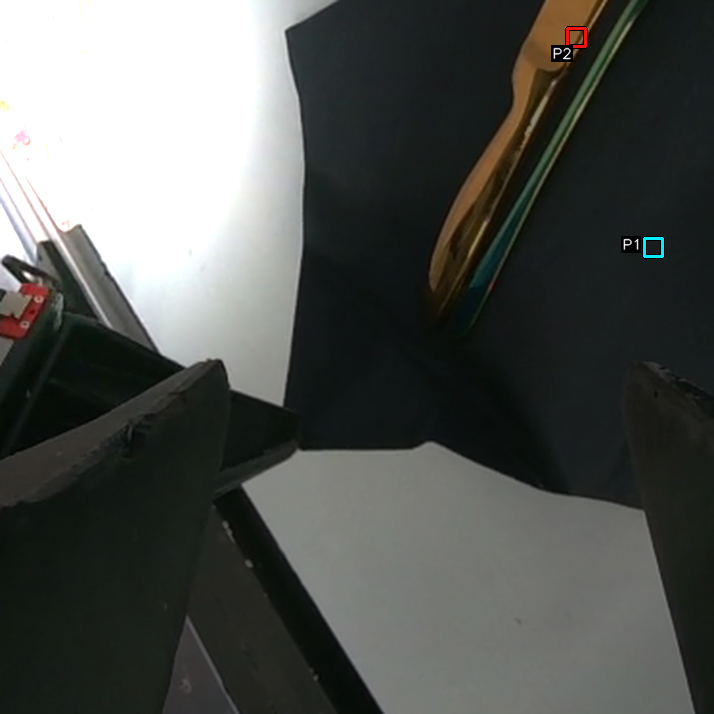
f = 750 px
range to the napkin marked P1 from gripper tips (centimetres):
10.4
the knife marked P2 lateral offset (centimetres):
right by 4.5
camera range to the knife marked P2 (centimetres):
22.7
